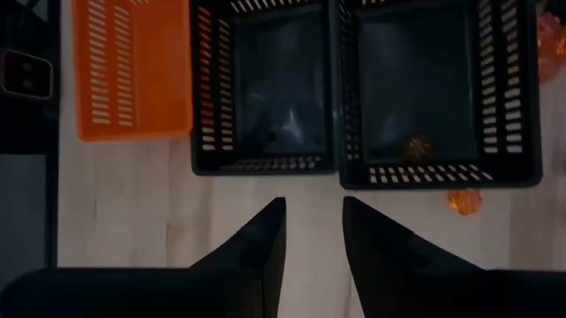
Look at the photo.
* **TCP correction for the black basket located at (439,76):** 107 mm right, then 39 mm up.
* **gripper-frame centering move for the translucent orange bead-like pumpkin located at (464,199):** 120 mm right, then 44 mm down.
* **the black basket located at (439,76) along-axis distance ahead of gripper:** 133 mm.
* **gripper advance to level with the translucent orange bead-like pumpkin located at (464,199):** 90 mm.
